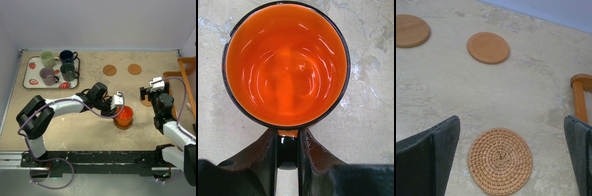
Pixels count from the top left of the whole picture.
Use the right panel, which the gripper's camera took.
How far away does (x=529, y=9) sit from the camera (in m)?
0.500

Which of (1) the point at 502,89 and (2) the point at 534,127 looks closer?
(2) the point at 534,127

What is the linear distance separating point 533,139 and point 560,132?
0.055m

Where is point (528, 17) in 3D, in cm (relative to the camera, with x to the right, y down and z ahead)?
(9.5, -21.8, 47.6)

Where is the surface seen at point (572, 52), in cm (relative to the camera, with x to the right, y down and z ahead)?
(19.9, -11.7, 43.2)

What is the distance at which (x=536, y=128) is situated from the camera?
12.11 inches

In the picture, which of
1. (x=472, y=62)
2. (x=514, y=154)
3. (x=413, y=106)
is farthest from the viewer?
(x=472, y=62)

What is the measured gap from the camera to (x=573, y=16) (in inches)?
19.50

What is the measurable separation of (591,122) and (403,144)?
32.7 cm

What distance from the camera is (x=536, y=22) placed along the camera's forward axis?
47.0cm

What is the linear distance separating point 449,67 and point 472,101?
0.283 feet

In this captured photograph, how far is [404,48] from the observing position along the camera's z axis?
0.356 m

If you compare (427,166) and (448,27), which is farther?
(448,27)

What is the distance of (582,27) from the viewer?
0.513 meters

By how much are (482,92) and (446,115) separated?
7.7 cm

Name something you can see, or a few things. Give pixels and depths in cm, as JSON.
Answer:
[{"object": "woven coaster", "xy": [500, 161], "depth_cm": 26.4}]

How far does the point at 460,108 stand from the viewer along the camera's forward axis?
1.008ft

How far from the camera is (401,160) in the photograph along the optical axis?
7.7 centimetres
